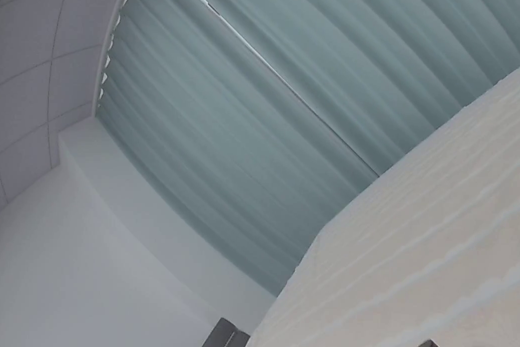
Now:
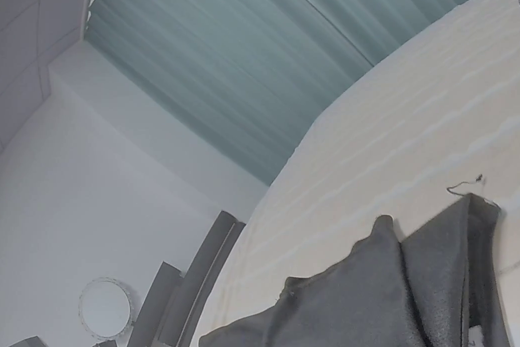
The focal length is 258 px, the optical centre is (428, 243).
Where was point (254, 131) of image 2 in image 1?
[257, 237]
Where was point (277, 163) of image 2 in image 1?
[282, 271]
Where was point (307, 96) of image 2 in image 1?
[311, 205]
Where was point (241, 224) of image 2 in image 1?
[242, 334]
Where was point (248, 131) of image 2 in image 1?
[251, 236]
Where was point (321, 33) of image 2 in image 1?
[324, 141]
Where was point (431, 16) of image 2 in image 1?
[435, 120]
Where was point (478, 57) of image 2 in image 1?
out of view
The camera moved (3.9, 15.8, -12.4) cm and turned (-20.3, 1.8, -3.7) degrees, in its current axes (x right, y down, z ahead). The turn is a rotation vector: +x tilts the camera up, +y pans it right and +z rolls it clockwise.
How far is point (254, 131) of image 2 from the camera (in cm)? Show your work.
Match in image 1: (257, 237)
Lens distortion: too large to triangulate
Estimated depth ≈ 182.7 cm
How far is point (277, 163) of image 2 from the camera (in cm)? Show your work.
Match in image 1: (282, 271)
Lens distortion: too large to triangulate
Estimated depth ≈ 211.4 cm
